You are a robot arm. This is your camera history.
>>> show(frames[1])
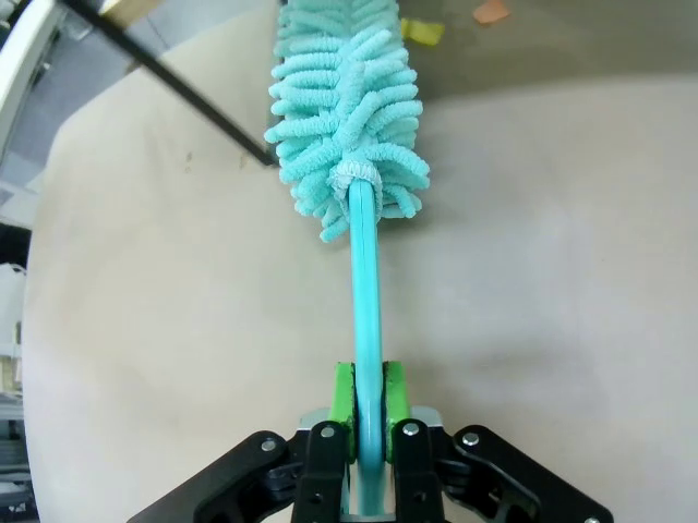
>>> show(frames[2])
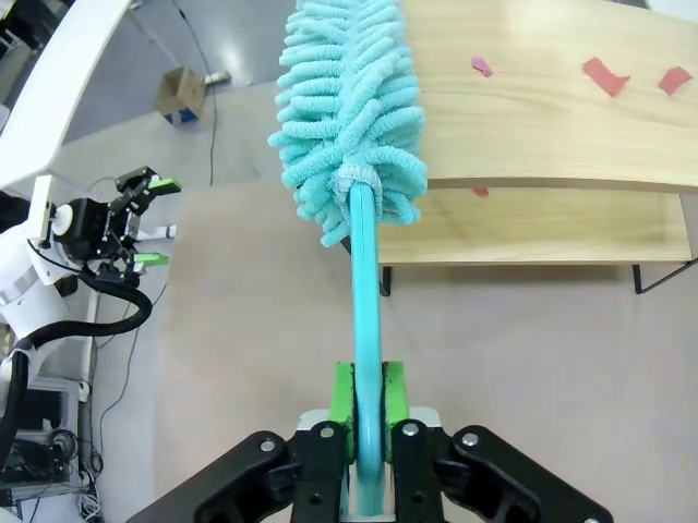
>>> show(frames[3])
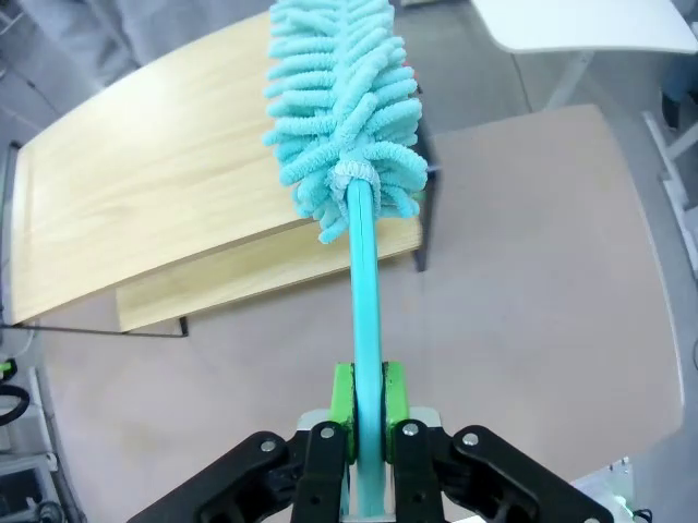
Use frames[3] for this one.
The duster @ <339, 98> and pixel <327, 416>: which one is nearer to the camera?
pixel <327, 416>
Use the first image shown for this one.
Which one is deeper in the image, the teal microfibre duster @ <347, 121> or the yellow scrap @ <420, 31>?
the yellow scrap
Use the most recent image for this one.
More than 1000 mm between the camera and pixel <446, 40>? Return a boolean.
true
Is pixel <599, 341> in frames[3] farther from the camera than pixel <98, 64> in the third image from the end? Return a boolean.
false
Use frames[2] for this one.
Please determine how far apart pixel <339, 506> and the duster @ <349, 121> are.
132 mm
